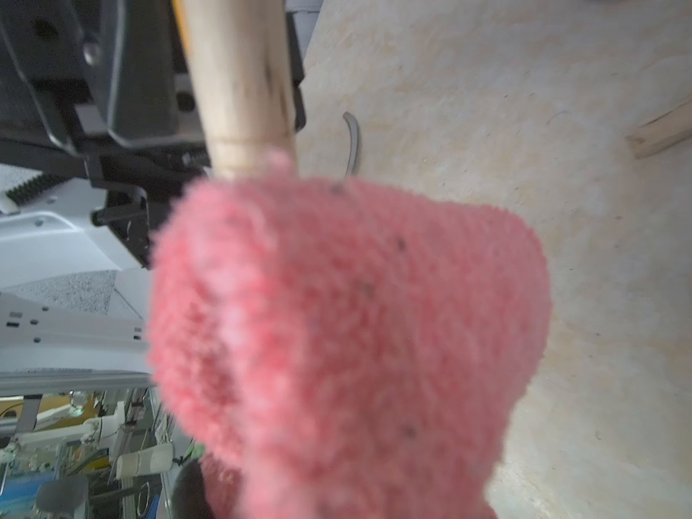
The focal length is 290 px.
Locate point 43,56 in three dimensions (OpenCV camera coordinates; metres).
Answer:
(-0.096, -0.060, 0.098)

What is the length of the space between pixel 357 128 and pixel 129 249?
0.345 m

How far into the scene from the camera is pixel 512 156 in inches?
11.04

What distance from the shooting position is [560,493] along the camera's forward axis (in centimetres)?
20.7

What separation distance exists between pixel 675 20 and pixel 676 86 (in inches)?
1.95

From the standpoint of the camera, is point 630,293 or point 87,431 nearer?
point 630,293

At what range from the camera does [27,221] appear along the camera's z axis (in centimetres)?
20.0

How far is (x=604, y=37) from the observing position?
248mm

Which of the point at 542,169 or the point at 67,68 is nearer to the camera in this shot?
the point at 67,68

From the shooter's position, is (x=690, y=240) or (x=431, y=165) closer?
(x=690, y=240)

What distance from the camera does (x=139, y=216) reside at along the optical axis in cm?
21.6

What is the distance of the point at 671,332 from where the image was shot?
0.608 ft

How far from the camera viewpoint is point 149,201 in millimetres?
207

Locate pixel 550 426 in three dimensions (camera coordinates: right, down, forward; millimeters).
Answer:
(162, 123, 220)

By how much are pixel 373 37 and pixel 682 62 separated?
0.380 meters

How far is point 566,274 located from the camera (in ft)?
0.759

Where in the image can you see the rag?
[345,337]

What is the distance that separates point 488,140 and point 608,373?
216 millimetres
